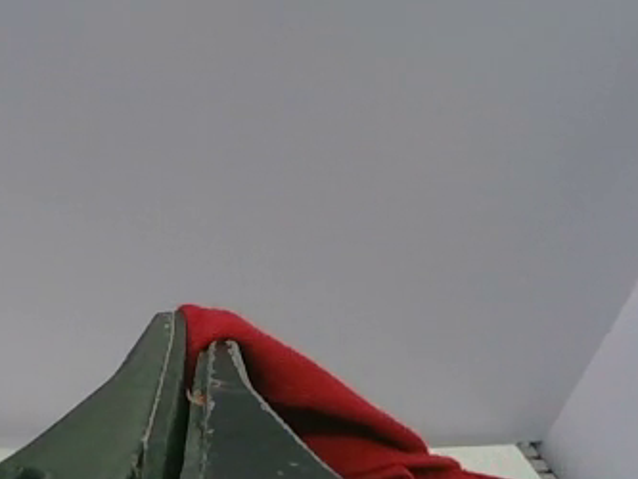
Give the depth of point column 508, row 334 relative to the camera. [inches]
43.6 in
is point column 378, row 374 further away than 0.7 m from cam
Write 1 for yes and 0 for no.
1
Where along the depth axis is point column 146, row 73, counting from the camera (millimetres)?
712 mm
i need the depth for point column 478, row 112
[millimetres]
872 mm
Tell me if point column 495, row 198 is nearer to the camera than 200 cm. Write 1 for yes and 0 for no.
1
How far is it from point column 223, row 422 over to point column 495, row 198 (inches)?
35.3 in
